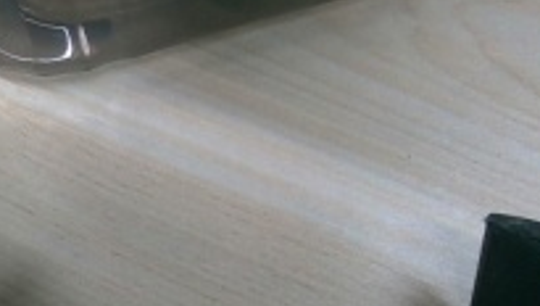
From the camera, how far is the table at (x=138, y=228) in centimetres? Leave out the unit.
10.5

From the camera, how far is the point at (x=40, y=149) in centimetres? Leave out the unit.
11.0

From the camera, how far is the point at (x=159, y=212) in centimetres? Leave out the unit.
10.7

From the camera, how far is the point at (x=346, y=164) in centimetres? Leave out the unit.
11.9

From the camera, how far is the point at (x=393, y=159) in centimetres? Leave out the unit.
12.2

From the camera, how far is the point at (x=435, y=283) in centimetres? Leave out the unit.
10.8

